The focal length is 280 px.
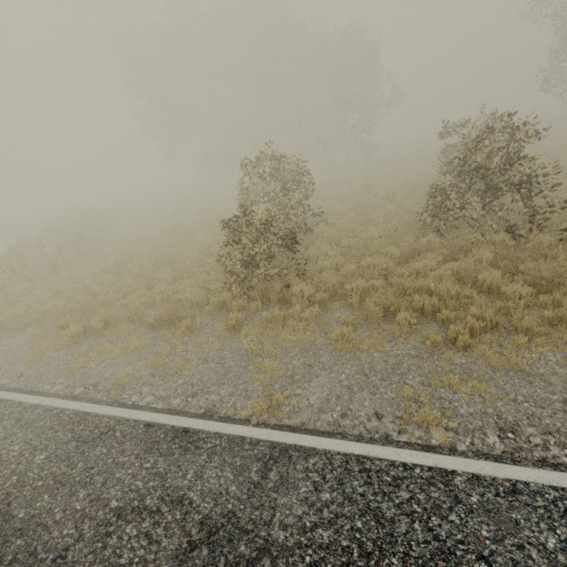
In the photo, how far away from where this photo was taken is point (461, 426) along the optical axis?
3.74 m

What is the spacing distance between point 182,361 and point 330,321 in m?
3.26

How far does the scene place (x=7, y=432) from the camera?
4754 millimetres

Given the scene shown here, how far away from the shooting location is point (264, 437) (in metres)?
3.92

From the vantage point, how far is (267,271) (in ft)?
23.5

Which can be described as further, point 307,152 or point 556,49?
point 307,152

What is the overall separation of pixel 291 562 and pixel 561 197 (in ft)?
46.0

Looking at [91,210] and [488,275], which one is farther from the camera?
[91,210]

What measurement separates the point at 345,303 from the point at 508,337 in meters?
3.27

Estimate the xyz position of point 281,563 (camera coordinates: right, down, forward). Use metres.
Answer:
(-0.02, 2.63, 2.65)

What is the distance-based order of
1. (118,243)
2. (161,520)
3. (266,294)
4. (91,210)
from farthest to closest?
1. (91,210)
2. (118,243)
3. (266,294)
4. (161,520)

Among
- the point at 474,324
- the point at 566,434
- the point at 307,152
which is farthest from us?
the point at 307,152

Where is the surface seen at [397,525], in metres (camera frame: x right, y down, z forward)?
(1.12, 2.37, 2.78)

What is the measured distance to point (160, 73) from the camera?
1164 inches

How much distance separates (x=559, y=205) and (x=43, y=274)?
22144mm

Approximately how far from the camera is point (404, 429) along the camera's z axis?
3816 mm

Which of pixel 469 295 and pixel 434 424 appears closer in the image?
pixel 434 424

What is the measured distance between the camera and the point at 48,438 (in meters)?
4.49

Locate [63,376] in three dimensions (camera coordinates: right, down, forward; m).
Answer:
(-4.85, 2.04, 6.25)

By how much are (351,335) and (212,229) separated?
1266cm

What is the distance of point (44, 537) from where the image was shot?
10.5ft

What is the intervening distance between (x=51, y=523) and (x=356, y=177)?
2424cm
